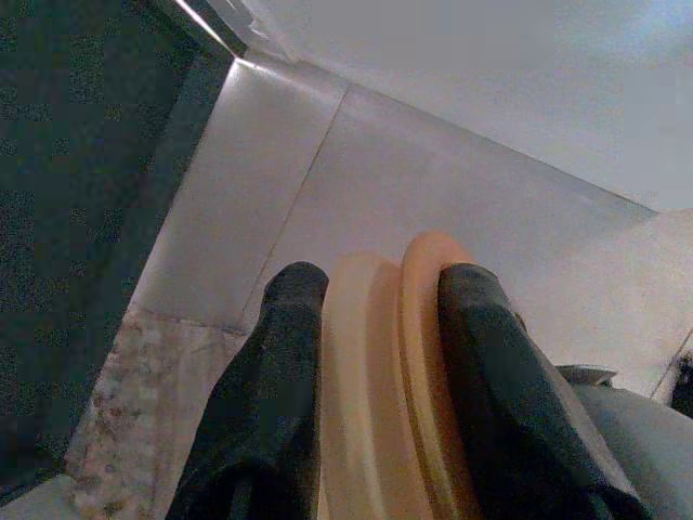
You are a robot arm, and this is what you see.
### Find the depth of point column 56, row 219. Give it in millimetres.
491mm.

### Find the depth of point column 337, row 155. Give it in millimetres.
637mm.

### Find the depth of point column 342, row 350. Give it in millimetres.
74mm.

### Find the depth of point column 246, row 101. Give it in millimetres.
653mm.

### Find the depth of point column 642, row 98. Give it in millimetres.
317mm.

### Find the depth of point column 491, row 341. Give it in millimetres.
66mm.

